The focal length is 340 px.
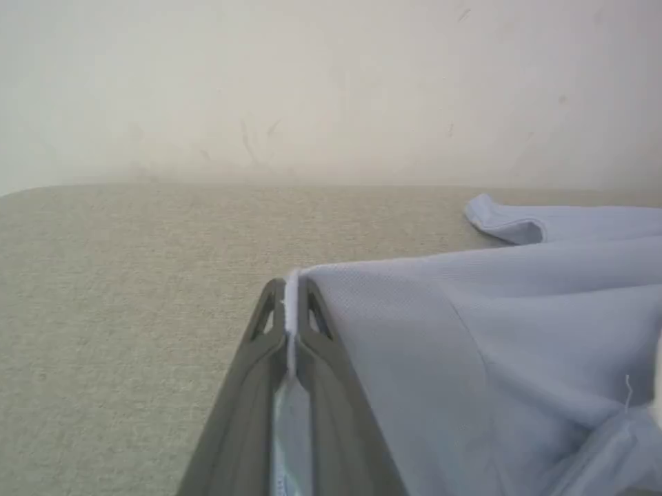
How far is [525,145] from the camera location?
467mm

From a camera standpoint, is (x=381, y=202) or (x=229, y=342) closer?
(x=229, y=342)

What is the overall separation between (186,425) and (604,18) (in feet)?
1.701

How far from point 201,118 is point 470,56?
0.320 m

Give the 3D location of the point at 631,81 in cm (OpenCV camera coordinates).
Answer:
(35.4, -19.6, 40.5)

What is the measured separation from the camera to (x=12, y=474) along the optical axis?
14.4 cm

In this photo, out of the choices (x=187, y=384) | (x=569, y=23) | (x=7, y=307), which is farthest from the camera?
(x=569, y=23)

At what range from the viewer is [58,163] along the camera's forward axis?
439 millimetres

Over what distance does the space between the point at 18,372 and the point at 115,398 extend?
0.066 m

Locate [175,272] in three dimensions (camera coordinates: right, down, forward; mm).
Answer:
(-112, 18, 236)

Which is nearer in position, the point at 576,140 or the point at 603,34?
the point at 603,34

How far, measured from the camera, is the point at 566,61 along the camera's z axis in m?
0.384

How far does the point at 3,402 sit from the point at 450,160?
50.7cm

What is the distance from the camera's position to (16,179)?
1.488 ft

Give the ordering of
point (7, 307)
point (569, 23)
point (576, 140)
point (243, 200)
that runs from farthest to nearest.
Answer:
point (576, 140), point (569, 23), point (243, 200), point (7, 307)

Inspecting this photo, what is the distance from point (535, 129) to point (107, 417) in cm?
53.0

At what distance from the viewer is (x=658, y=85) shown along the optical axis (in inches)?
16.14

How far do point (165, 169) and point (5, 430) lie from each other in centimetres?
37.5

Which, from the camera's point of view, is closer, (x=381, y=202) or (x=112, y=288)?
(x=112, y=288)

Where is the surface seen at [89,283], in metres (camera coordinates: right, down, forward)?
(-0.171, 0.026, 0.225)

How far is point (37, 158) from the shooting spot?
0.431 meters

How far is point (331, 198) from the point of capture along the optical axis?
0.324 metres

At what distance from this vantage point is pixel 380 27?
1.138 ft
